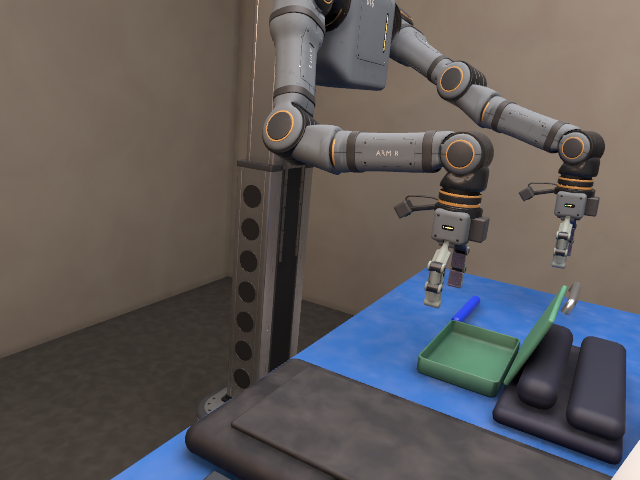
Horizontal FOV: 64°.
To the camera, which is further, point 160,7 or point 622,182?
point 160,7

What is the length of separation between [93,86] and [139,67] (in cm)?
26.1

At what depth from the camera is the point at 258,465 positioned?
0.505 metres

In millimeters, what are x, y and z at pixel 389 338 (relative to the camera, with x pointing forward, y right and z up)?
(883, 120, -170)

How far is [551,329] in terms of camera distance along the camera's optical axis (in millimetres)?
826

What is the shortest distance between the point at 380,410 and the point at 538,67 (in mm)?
1968

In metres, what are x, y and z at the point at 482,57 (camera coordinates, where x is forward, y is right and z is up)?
(2.228, 0.707, 0.794)

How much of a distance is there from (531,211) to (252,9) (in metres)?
1.795

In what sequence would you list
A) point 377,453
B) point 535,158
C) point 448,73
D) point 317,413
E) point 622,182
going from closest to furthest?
point 377,453 → point 317,413 → point 448,73 → point 622,182 → point 535,158

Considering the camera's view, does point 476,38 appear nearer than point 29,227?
No

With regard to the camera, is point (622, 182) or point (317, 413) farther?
point (622, 182)

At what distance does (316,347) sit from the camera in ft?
2.711

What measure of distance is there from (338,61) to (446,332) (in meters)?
0.602

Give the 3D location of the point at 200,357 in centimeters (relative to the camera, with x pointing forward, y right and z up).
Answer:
(220.5, -51.4, -50.6)

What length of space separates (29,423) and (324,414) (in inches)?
59.99

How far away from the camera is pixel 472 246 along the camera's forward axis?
7.870 feet

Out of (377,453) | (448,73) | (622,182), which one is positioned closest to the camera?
(377,453)

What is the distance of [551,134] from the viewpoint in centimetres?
100.4

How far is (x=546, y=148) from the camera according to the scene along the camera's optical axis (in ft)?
3.340

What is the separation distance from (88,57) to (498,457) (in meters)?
2.183

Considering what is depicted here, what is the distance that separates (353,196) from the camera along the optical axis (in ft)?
8.758

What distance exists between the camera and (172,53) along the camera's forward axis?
248.4 cm

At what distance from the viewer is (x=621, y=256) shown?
2.094 m
